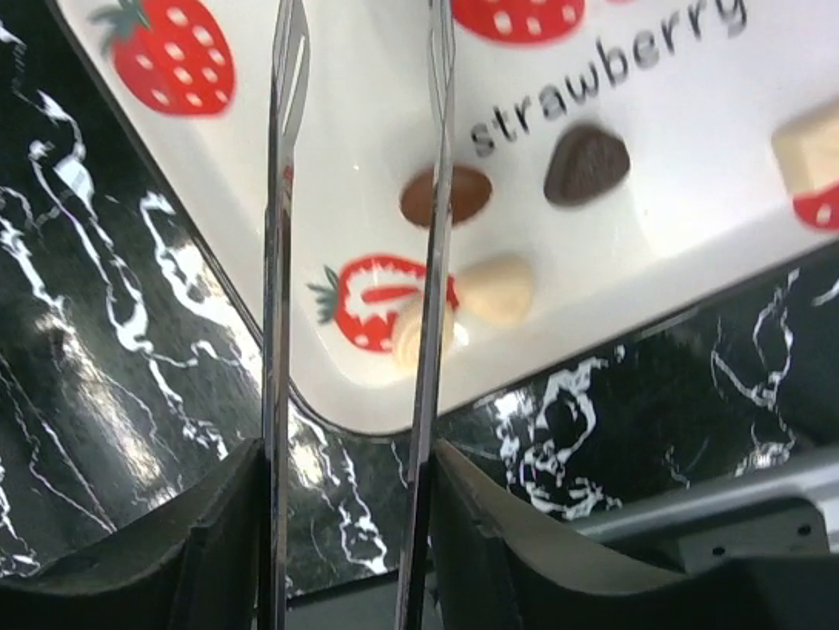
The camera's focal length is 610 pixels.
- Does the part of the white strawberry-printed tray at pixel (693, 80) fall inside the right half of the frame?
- yes
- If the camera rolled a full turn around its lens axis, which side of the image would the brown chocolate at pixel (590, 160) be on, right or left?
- right
